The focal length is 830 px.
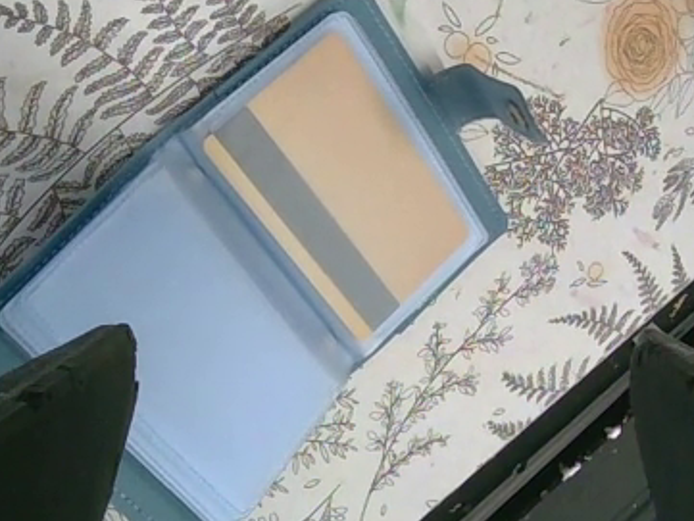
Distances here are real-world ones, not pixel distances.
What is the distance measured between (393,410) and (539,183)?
0.324ft

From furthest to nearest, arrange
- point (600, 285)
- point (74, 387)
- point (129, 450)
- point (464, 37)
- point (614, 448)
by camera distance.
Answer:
point (614, 448) → point (600, 285) → point (464, 37) → point (129, 450) → point (74, 387)

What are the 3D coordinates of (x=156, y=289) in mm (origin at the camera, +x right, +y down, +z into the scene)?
(-52, 8, 229)

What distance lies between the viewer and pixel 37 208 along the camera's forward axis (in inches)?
9.01

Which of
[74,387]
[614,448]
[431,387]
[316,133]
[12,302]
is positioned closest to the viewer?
[74,387]

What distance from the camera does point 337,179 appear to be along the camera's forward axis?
0.255 metres

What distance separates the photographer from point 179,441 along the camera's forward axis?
233 mm

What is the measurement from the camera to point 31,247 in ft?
0.756

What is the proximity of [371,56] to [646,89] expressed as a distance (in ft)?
0.418

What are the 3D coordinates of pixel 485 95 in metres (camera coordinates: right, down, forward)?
(0.045, -0.053, 0.262)

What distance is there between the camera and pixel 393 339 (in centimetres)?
29.1

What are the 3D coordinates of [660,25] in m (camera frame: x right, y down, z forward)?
(0.122, -0.091, 0.312)

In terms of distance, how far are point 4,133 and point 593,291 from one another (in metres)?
0.222

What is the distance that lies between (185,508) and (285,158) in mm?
106

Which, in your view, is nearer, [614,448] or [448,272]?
[448,272]

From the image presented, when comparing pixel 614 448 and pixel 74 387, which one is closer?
pixel 74 387

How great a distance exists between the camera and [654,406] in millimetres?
131

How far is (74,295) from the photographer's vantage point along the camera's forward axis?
0.215 m

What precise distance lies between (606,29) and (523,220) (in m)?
0.077

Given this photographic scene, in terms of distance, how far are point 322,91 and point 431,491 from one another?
0.158 metres

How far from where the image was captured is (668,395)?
12.6 centimetres

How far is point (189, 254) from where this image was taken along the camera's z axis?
0.770 ft
